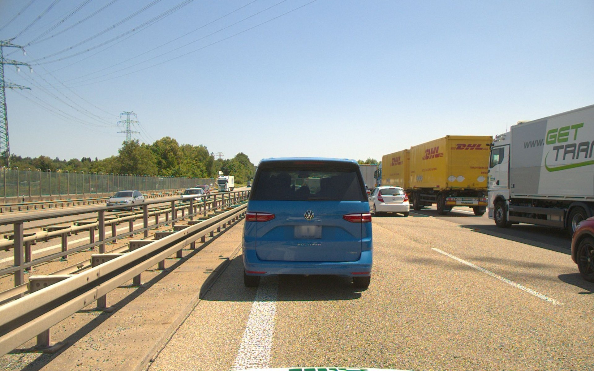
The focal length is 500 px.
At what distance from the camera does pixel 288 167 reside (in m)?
6.91

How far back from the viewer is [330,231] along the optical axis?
675 centimetres

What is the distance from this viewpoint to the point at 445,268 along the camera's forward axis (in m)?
9.23

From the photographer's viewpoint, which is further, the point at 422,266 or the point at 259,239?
the point at 422,266

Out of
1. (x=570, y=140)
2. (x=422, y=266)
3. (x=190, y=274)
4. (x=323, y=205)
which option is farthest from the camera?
(x=570, y=140)

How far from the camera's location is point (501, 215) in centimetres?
1914

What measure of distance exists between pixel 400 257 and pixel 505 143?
416 inches

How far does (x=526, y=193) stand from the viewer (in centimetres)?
1719

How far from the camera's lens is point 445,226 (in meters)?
19.1

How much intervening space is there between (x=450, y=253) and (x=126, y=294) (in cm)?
747

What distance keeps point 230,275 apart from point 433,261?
170 inches

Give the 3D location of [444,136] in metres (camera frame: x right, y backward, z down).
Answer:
(7.59, -26.57, -2.33)

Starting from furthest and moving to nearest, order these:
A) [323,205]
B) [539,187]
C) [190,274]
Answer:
[539,187] → [190,274] → [323,205]

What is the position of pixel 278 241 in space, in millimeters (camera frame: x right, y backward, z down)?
(-313, -6787, 765)

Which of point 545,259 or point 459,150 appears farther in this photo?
point 459,150

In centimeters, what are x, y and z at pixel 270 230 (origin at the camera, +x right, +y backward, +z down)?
(-43, -683, 63)

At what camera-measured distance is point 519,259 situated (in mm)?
10437

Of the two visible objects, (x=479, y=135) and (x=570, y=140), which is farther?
(x=479, y=135)

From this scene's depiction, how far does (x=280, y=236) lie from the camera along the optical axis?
22.2 feet

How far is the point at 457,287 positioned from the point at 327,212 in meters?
2.41

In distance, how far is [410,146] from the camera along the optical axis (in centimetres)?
3358

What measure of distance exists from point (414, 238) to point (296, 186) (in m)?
7.30

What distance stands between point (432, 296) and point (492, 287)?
119 centimetres
